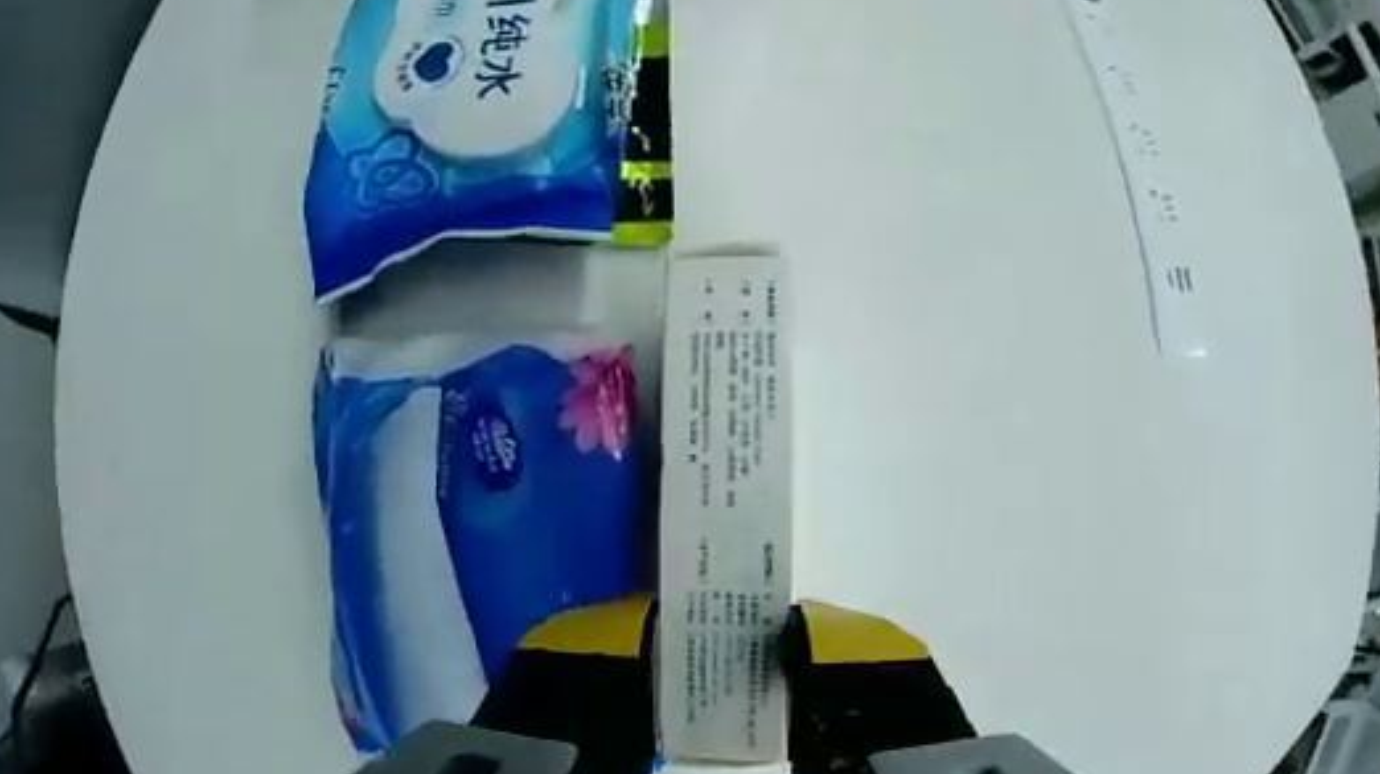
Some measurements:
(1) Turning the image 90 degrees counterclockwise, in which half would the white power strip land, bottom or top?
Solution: top
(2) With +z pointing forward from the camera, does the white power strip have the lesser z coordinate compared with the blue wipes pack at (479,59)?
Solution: no
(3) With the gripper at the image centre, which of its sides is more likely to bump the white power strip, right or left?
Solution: right
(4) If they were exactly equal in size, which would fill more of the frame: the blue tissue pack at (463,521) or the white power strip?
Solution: the blue tissue pack
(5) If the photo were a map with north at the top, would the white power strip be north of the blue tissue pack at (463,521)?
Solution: yes
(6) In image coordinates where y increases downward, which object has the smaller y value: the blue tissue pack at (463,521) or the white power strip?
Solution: the white power strip
